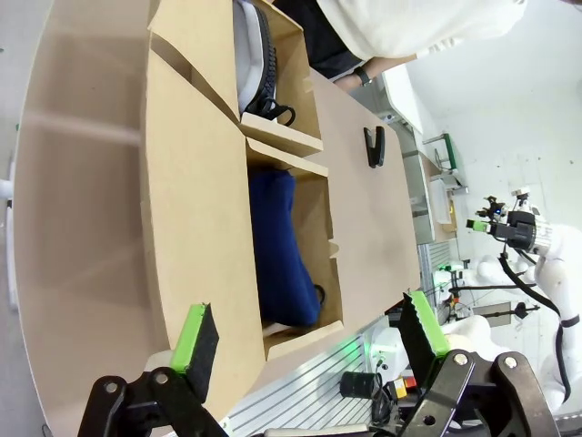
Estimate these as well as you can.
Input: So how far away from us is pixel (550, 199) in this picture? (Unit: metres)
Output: Roughly 2.49 metres
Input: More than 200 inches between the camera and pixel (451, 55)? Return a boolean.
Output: False
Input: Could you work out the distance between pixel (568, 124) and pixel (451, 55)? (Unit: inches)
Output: Roughly 59 inches
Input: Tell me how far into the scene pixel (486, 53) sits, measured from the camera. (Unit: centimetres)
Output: Roughly 210 centimetres
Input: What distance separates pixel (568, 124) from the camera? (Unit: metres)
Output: Roughly 2.30 metres
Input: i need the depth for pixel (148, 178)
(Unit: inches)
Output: Roughly 6 inches
